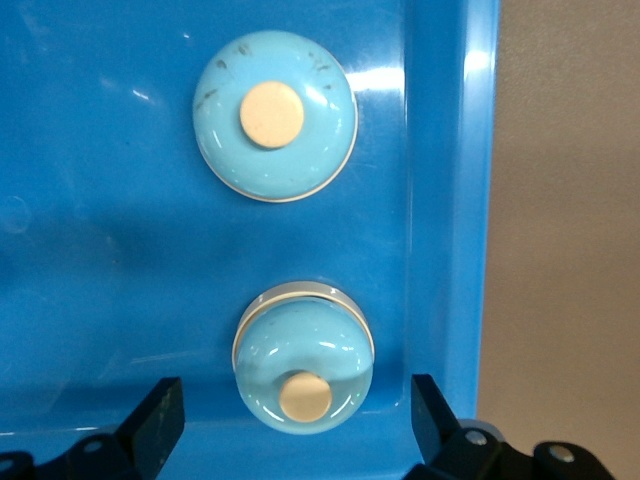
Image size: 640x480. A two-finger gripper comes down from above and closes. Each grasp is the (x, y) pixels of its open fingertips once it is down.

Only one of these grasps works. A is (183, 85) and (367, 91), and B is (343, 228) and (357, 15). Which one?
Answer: A

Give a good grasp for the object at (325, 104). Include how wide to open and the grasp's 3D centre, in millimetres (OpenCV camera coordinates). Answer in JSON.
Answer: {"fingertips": [[195, 185], [361, 55]], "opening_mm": 81, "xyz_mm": [-18, -46, 150]}

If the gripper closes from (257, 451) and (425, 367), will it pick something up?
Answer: No

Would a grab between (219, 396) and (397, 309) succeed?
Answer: Yes

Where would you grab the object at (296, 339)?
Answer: [[206, 349], [391, 342]]

